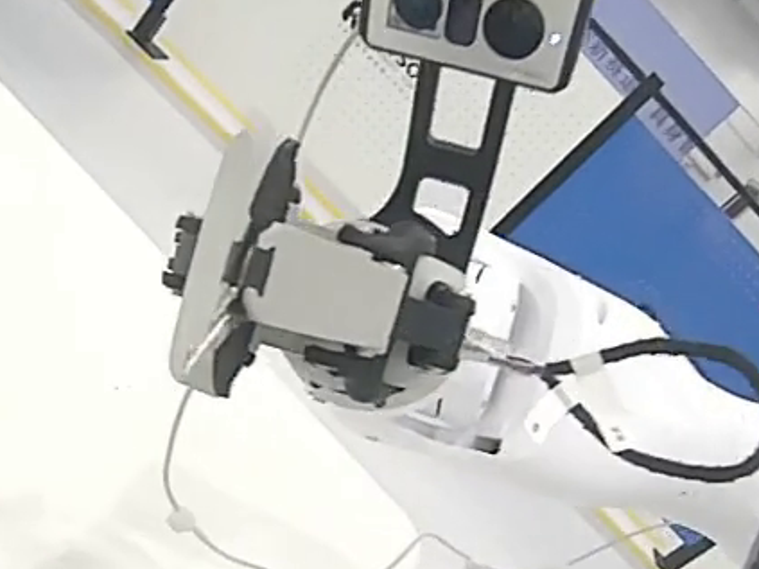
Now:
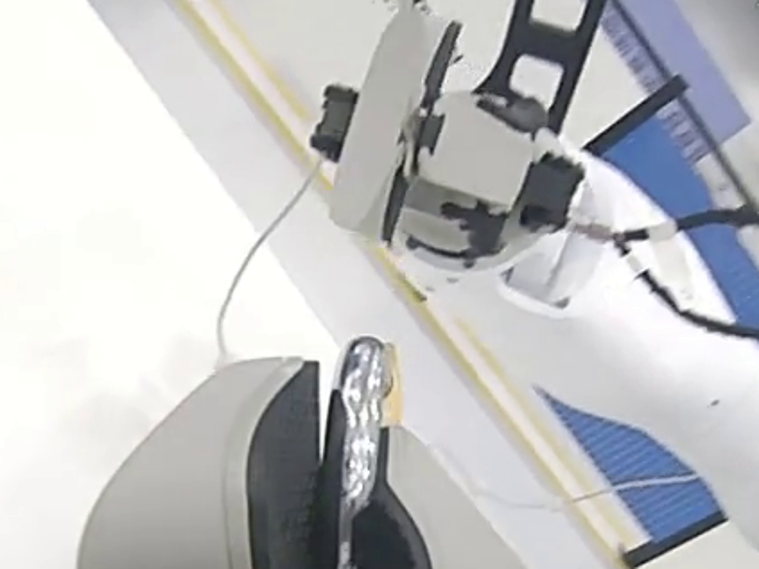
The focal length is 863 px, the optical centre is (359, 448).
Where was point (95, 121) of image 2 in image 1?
[19, 216]
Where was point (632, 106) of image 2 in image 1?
[603, 117]
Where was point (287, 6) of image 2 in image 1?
[255, 56]
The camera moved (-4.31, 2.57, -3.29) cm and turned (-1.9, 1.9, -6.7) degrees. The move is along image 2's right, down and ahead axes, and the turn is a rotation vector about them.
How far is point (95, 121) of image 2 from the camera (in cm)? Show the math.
Same point in image 1: (19, 216)
Lens distortion: small
Without the rotation = (19, 216) rotated by (1.9, -1.9, 6.7) degrees = (14, 141)
Disparity in x = 14 - 95 = -81 px
Pixels from centre = 14 - 359 = -345 px
Depth = (focal length * move right - pixels from centre * move ahead) / disparity = (863 * (-4.31) - (-345) * (-3.29)) / (-81) = (-3719.53 - 1135.05) / (-81) = -4854.58 / (-81) = 59.9 cm
